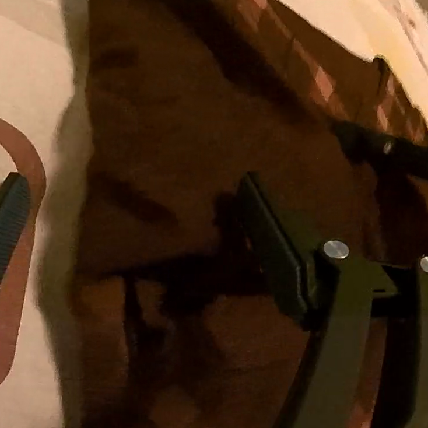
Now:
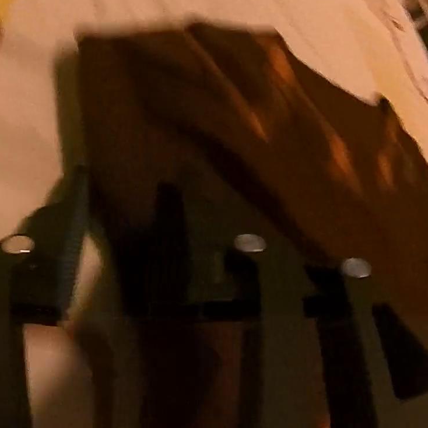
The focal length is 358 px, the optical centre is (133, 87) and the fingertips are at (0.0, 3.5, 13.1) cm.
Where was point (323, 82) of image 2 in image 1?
[307, 25]
